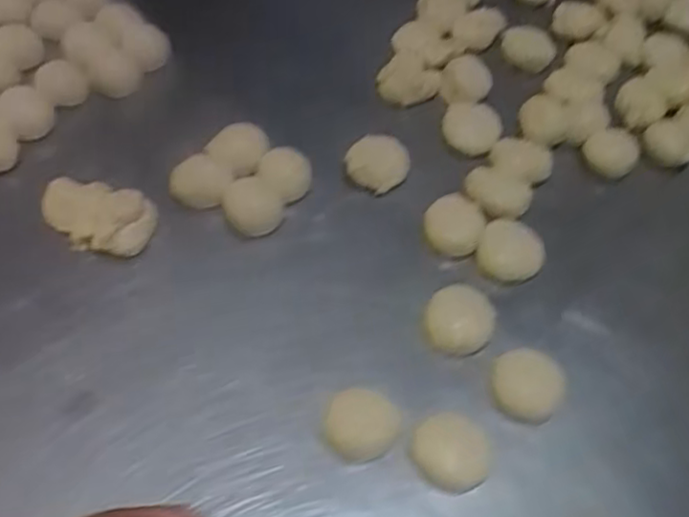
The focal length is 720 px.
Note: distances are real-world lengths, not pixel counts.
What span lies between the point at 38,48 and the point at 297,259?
1.098 ft

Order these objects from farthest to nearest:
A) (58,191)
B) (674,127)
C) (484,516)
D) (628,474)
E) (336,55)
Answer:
(336,55)
(674,127)
(58,191)
(628,474)
(484,516)

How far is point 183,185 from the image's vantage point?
1.929 ft

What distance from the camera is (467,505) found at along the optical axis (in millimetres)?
459

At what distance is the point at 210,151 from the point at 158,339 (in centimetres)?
16.6

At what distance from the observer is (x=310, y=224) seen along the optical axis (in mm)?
590

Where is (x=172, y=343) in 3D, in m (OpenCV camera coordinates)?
(-0.123, 0.061, 0.518)

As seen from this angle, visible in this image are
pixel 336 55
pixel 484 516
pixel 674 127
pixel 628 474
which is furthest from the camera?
pixel 336 55

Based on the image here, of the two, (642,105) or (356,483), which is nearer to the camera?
(356,483)

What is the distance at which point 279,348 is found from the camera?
515 mm

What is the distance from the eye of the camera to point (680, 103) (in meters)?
0.679

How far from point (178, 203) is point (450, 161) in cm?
23.2

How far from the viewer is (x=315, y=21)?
100.5cm

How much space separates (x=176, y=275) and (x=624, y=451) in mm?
355

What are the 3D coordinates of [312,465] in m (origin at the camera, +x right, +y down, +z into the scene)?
(-0.021, 0.133, 0.465)

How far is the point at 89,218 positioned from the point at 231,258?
0.111 meters

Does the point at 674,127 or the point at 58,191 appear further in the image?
the point at 674,127

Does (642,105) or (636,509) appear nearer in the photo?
(636,509)

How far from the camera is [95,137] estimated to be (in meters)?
0.638

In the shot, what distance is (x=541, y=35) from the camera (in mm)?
720

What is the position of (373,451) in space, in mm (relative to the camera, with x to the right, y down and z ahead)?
(19, 126, 470)

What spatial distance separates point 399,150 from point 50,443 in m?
0.345

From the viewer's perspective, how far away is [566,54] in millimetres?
717
